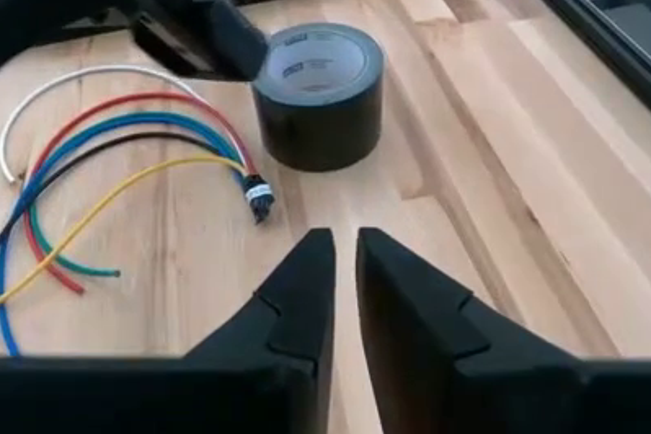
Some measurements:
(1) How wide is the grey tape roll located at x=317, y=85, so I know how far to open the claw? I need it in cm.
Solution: 9.6
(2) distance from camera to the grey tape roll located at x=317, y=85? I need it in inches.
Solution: 16.0
